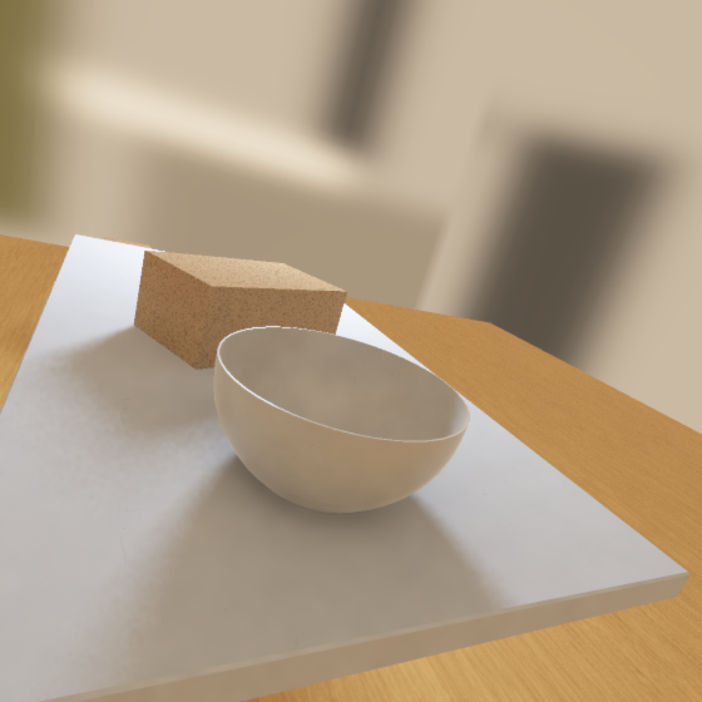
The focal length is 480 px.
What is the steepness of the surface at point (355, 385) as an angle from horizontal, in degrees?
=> 68°
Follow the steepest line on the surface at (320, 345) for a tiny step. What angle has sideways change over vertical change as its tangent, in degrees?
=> 4°
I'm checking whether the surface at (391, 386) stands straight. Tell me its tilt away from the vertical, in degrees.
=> 14°
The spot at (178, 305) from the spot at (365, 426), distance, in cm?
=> 26.2 centimeters
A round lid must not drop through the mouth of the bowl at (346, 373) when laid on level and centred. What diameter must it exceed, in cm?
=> 20.9 centimeters
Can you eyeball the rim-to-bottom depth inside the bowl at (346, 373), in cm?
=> 8.9 centimeters
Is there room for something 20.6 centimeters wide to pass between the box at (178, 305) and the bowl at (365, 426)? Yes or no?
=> no
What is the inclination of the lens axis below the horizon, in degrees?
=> 17°
